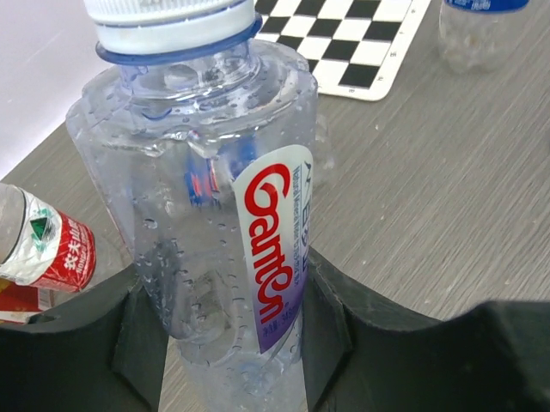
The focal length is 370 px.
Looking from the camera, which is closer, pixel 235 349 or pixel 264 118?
pixel 264 118

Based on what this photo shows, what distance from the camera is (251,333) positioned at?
100 millimetres

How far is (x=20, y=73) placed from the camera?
49.5 cm

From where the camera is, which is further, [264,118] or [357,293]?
[357,293]

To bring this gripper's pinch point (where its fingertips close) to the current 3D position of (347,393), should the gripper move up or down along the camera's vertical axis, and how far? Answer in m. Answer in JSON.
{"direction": "down", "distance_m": 0.018}

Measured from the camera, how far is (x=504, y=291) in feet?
0.943

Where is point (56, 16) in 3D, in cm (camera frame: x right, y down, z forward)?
(-30.9, -26.9, 49.4)

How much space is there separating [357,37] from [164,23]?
0.451 meters

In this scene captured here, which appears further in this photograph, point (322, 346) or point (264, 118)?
point (322, 346)

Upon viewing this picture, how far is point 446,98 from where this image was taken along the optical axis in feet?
1.260

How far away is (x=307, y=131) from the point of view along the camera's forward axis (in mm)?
76

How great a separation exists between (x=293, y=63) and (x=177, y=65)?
26mm

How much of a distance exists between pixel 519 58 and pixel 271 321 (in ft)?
1.351

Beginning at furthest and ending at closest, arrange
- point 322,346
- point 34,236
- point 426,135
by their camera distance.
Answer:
point 426,135
point 34,236
point 322,346

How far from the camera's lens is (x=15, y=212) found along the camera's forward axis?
0.271 m

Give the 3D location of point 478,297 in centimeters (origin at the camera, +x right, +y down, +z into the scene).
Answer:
(15.0, 6.8, 28.9)

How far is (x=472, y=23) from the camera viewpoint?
1.142 ft

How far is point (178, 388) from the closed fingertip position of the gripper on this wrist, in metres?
0.219

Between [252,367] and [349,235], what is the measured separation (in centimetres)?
24.0

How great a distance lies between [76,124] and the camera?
69mm

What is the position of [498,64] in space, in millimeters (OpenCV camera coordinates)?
(217, -138, 381)

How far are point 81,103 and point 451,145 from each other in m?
0.350

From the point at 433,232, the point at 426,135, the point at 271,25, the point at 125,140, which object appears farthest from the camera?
the point at 271,25

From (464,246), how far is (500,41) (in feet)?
0.640

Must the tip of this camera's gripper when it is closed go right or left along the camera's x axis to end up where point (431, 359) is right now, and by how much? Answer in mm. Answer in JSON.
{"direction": "right", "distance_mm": 37}

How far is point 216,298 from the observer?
0.291 feet

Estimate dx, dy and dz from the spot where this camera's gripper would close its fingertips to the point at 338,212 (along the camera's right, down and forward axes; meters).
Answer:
(0.075, -0.013, 0.204)
